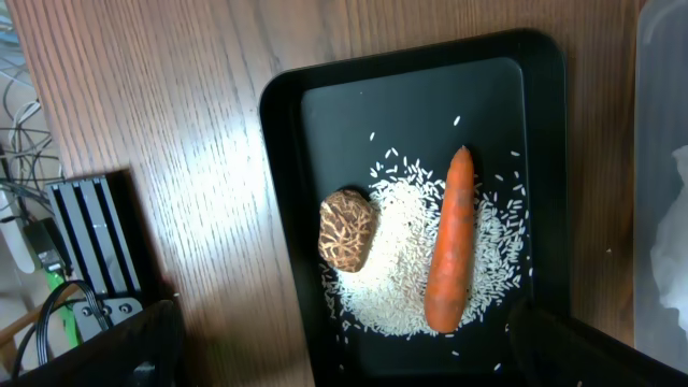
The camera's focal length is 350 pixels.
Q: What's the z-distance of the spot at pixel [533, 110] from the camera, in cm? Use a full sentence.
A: The spot at pixel [533, 110] has a depth from the camera of 23.2 cm.
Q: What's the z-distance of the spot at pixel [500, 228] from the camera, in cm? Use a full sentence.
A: The spot at pixel [500, 228] has a depth from the camera of 26.1 cm.
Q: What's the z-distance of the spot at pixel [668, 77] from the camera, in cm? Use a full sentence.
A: The spot at pixel [668, 77] has a depth from the camera of 22.1 cm.
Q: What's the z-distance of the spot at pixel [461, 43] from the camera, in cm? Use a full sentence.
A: The spot at pixel [461, 43] has a depth from the camera of 20.6 cm.
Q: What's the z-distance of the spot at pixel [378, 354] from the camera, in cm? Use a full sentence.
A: The spot at pixel [378, 354] has a depth from the camera of 30.2 cm.
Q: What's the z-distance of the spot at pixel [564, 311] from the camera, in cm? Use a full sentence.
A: The spot at pixel [564, 311] has a depth from the camera of 23.7 cm.
